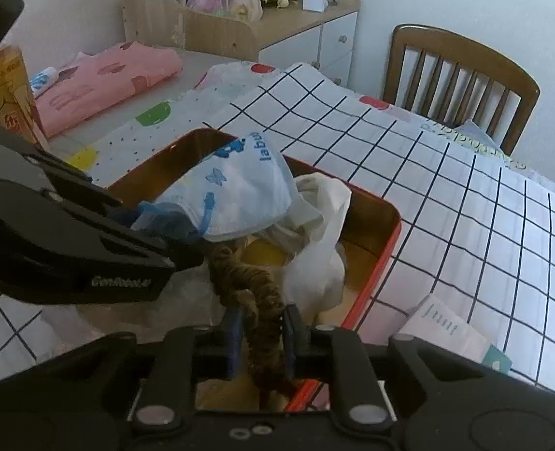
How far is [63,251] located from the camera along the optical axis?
0.297 ft

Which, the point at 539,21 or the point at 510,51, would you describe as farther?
the point at 510,51

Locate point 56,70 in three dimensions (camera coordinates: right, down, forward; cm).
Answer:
(-39.0, -27.7, 50.8)

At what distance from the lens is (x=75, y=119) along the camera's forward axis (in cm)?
40.4

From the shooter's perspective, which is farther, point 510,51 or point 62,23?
point 510,51

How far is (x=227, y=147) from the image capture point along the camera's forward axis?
0.216m

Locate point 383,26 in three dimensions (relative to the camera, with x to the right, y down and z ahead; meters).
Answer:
(0.330, -0.610, 0.950)

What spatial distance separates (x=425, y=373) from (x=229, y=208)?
0.140m

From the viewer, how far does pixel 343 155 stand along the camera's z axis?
0.376 metres

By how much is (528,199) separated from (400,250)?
0.213m

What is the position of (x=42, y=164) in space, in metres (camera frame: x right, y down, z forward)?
(-0.119, -0.031, 0.152)

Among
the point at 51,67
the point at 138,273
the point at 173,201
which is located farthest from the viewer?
the point at 51,67

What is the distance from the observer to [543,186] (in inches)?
14.96

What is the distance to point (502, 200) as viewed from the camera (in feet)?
1.137

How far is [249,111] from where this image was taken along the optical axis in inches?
16.18

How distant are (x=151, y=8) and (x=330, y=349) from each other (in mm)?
709

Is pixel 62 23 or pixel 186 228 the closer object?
pixel 186 228

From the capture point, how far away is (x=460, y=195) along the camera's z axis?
0.346 metres

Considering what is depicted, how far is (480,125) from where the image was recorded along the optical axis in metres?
0.890

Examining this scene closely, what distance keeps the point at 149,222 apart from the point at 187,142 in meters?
0.120

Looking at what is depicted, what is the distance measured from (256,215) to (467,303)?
18.9 centimetres

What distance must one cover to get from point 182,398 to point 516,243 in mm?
354

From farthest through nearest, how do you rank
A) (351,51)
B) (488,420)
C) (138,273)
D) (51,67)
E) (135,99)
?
(351,51) > (51,67) > (135,99) > (138,273) > (488,420)
